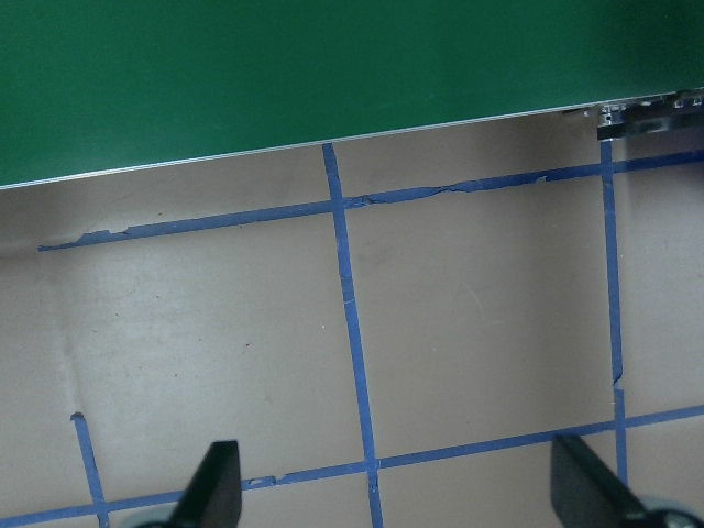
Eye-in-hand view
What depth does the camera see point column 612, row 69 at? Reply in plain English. About 36.0cm from the camera.
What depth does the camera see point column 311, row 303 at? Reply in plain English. About 44.4cm from the camera.
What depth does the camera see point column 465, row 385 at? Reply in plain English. About 46.5cm from the camera.
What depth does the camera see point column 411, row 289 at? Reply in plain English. About 44.9cm from the camera.
